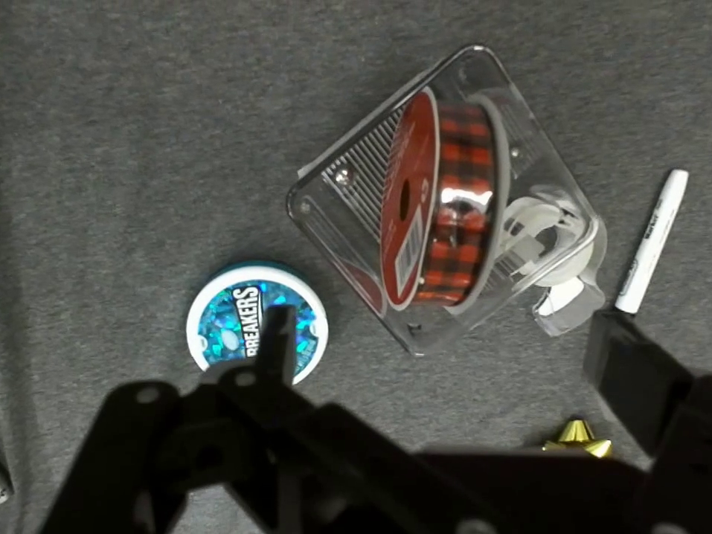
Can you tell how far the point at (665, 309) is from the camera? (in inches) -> About 13.6 in.
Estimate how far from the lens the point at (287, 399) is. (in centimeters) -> About 10.8 cm.
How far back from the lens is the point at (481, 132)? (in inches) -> About 8.3 in.
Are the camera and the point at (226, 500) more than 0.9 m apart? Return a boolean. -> False
